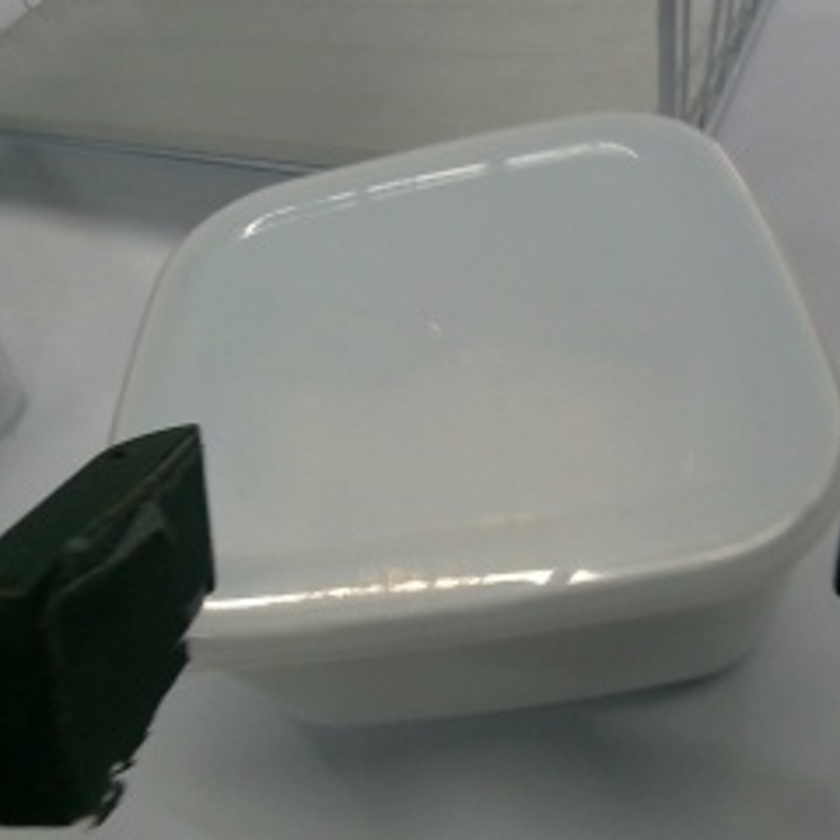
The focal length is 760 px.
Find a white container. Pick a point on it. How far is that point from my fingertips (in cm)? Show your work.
Where the fingertips would meet: at (517, 463), depth ≈ 11.2 cm
White container: at (481, 348), depth ≈ 14.3 cm
Forward = object depth - fingertip depth = 14.3 - 11.2 = 3.1 cm
Right of the fingertips ≈ -0.4 cm
Down from the fingertips ≈ -2.0 cm
Distance = sqrt(forward^2 + right^2 + down^2) = sqrt(3.1^2 + (-0.4)^2 + (-2.0)^2) = 3.7 cm
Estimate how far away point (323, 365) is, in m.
0.149
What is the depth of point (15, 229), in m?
0.315
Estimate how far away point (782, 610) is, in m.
0.162
